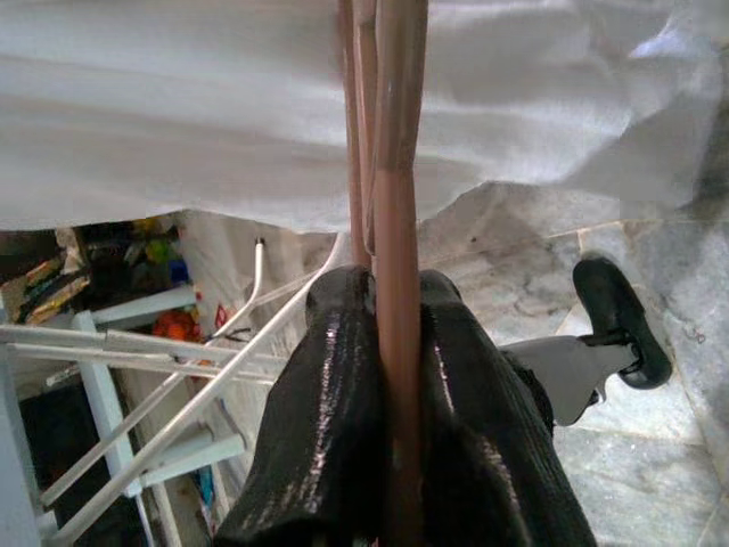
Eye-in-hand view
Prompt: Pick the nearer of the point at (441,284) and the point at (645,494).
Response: the point at (441,284)

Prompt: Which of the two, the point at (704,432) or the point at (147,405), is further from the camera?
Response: the point at (147,405)

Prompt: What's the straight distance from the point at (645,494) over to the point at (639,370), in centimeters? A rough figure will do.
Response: 21cm

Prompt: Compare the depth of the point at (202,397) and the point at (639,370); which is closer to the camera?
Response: the point at (639,370)

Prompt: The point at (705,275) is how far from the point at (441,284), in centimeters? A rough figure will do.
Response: 63cm

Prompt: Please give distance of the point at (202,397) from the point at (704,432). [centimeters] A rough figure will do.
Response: 72cm

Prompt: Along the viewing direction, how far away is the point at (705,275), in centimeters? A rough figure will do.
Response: 56cm

